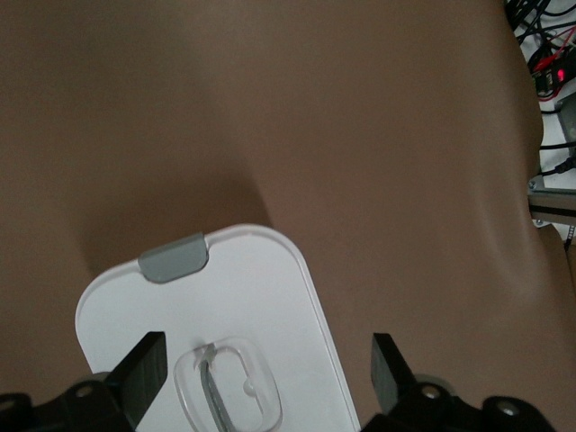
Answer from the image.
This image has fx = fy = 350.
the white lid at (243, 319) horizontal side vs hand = left
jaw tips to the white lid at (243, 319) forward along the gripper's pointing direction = 7.0 in
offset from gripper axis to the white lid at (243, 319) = 1.5 in left / 2.0 in down
